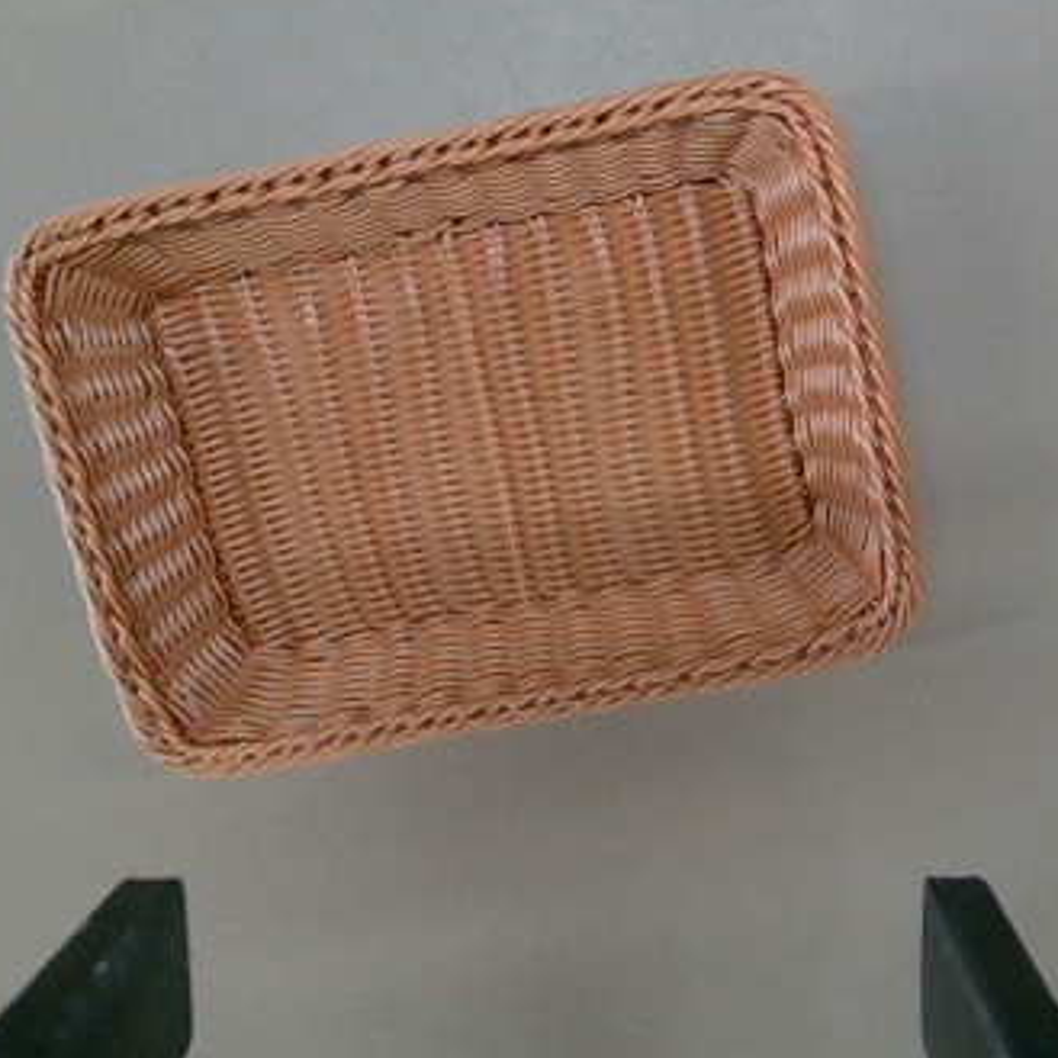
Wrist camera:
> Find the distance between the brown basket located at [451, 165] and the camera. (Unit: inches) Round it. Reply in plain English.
The estimated depth of the brown basket located at [451, 165] from the camera is 19 inches.
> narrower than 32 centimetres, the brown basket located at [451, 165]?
yes
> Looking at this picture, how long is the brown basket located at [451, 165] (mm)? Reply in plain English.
The overall length of the brown basket located at [451, 165] works out to 339 millimetres.
